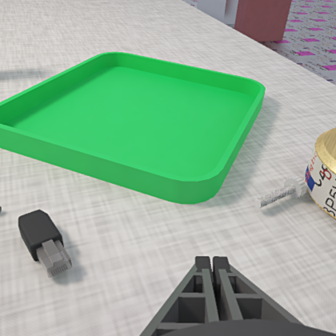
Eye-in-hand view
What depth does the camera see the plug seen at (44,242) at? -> 175 mm
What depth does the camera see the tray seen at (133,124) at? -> 297 mm
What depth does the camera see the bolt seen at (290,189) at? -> 224 mm
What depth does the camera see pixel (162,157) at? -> 257 mm
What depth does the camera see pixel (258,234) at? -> 202 mm
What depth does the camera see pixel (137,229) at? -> 201 mm
